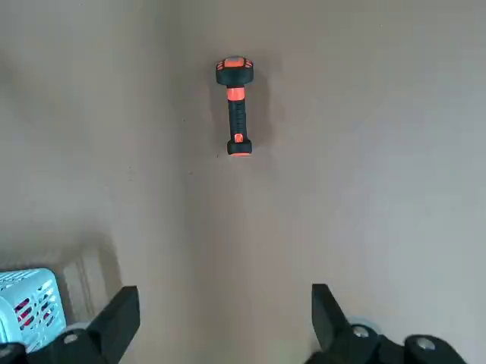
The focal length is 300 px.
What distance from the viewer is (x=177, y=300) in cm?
68.8

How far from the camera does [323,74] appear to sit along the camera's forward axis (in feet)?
1.939

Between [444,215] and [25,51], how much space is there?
94.8 cm

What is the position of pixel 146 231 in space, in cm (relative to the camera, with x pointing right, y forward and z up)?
(-22.0, 65.9, -11.0)

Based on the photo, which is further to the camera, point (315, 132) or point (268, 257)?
point (268, 257)

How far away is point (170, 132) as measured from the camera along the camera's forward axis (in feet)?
2.027

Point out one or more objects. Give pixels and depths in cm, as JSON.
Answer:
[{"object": "scanner", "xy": [235, 103], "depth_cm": 53.8}]

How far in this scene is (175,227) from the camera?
656 millimetres

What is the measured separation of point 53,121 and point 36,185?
14.9 centimetres

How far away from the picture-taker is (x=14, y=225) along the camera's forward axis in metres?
0.661

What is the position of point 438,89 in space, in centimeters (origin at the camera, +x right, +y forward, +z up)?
(39.4, 59.3, 19.2)

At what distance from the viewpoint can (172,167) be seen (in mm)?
632

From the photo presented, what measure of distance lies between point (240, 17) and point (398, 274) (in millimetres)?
653

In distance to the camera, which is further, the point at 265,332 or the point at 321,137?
the point at 265,332

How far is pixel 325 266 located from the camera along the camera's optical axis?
2.191 ft

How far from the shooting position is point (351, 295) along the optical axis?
26.76 inches

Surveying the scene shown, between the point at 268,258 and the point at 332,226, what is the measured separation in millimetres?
157
